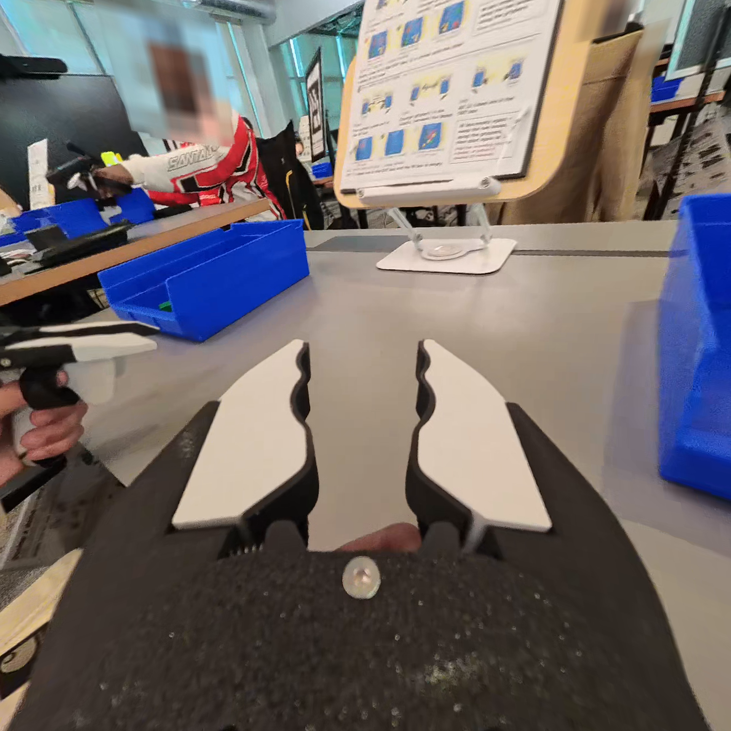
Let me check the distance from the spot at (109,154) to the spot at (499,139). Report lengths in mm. 3896 mm
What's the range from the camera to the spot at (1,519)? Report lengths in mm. 265 mm
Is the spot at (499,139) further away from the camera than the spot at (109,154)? no
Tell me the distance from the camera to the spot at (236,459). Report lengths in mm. 73 mm
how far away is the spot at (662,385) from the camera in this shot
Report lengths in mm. 236 mm
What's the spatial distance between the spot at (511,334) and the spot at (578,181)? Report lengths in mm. 1622 mm
